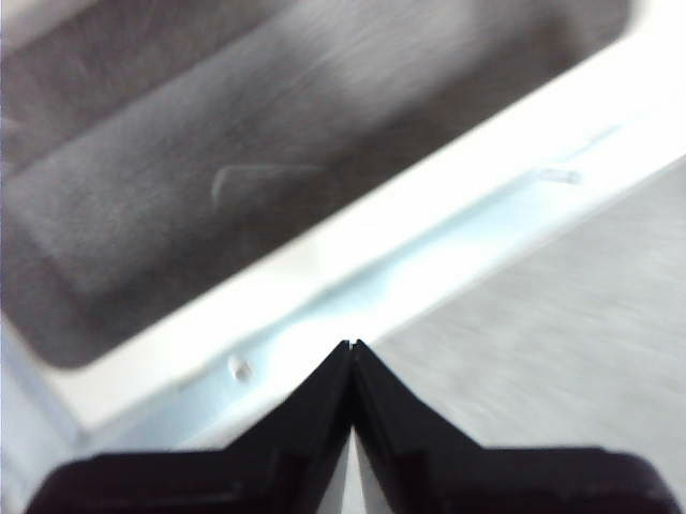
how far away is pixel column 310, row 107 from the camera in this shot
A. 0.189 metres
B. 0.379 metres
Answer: A. 0.189 metres
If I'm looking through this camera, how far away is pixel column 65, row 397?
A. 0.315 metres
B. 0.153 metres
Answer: B. 0.153 metres
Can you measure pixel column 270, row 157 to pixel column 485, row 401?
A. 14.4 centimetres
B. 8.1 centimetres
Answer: A. 14.4 centimetres
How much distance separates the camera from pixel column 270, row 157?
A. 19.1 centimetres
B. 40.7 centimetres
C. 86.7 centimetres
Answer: A. 19.1 centimetres
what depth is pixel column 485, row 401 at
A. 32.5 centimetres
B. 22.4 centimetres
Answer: B. 22.4 centimetres
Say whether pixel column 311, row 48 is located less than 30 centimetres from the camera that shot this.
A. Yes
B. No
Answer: A. Yes
